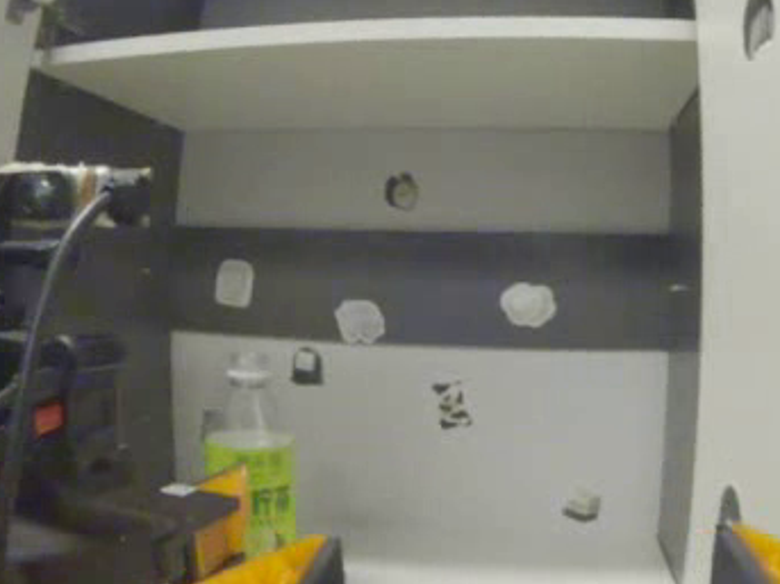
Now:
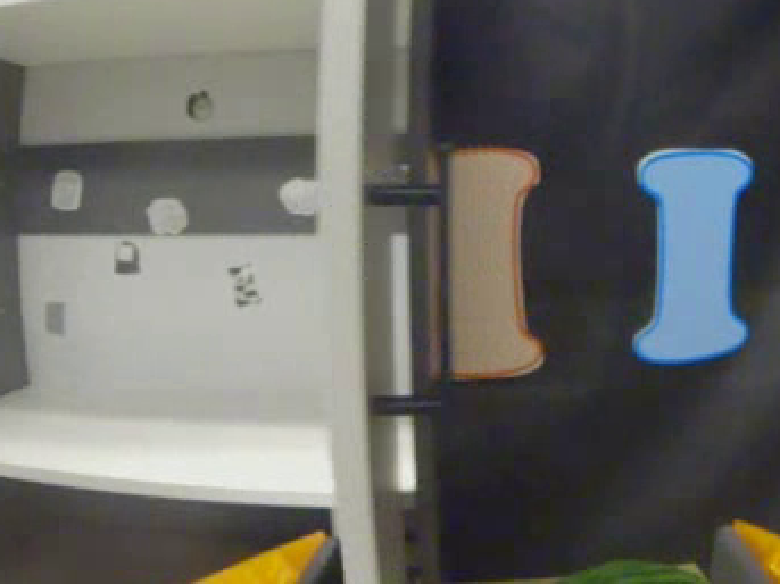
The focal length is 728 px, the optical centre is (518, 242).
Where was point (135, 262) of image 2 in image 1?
[317, 372]
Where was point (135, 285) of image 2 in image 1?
[316, 399]
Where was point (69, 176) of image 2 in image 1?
[237, 265]
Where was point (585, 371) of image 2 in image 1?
out of view
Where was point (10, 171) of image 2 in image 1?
[163, 256]
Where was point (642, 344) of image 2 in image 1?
out of view
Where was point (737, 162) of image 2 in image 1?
out of view
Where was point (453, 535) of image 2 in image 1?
out of view
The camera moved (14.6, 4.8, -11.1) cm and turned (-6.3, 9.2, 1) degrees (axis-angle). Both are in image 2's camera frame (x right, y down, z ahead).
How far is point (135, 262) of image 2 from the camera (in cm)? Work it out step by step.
Match in image 1: (317, 372)
Lens distortion: too large to triangulate
Depth by eye ≈ 77.8 cm
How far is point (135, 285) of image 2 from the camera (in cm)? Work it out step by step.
Match in image 1: (316, 399)
Lens distortion: too large to triangulate
Depth by eye ≈ 78.0 cm
